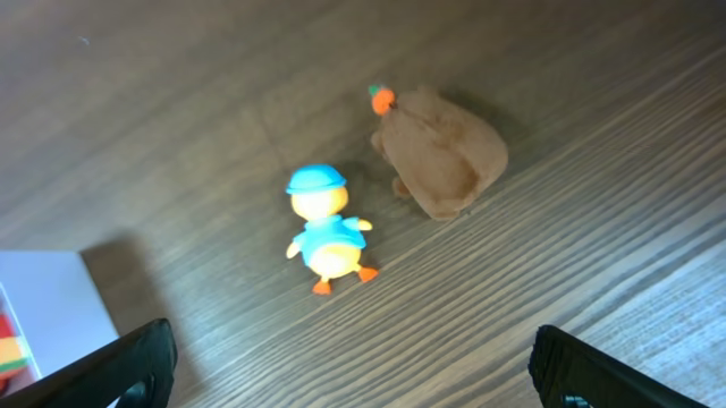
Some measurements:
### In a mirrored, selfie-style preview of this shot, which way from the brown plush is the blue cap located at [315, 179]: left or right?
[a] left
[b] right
[b]

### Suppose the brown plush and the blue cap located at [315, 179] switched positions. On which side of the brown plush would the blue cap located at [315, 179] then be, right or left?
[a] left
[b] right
[b]

